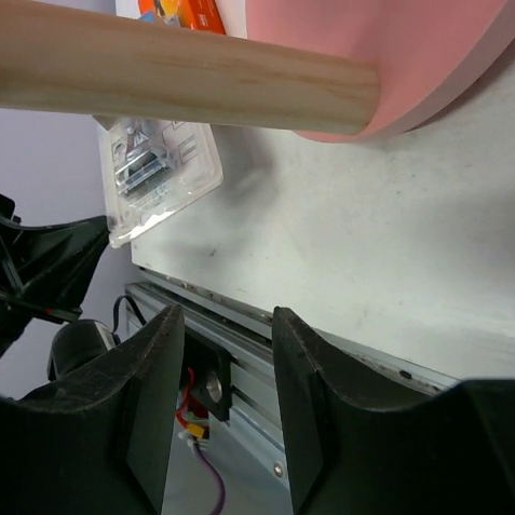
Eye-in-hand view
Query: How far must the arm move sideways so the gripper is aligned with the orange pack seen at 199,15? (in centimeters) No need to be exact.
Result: left: 2
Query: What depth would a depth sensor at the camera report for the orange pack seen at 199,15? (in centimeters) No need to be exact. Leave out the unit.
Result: 34
